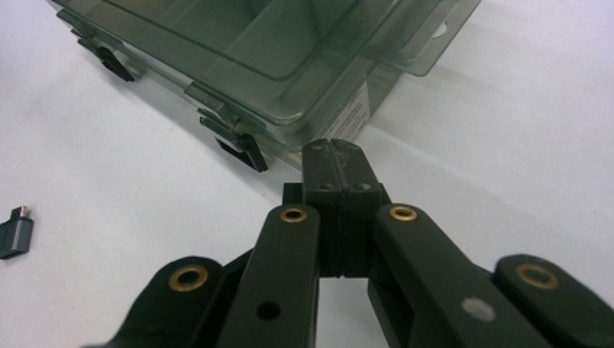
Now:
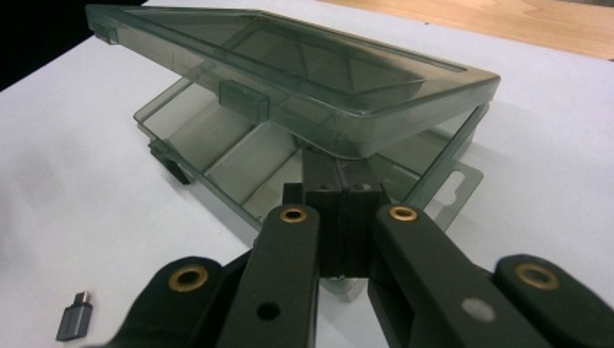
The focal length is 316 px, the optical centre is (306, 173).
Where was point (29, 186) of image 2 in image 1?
out of view
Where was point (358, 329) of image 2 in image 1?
hidden
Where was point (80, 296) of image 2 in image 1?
[17, 211]
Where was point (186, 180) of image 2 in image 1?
[129, 77]
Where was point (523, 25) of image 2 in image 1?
out of view
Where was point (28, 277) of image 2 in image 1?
out of view
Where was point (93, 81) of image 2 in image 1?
out of view
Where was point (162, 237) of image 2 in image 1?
[106, 140]
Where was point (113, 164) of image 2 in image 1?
[45, 73]
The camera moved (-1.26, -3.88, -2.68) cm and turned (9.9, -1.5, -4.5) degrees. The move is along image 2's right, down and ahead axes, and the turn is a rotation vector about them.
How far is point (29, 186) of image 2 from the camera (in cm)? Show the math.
Match in image 1: out of view, so can't triangulate
Depth by eye: about 27.5 cm
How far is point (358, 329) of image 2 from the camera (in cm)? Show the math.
Match in image 1: hidden, so can't triangulate
Depth by eye: about 15.1 cm
